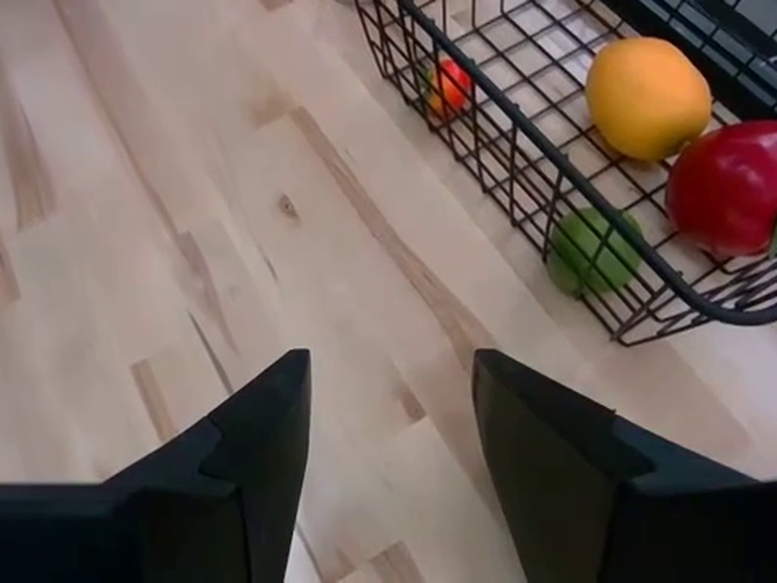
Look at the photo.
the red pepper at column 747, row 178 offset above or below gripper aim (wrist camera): up by 17 mm
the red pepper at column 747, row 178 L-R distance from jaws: right by 177 mm
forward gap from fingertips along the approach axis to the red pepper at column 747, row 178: 156 mm
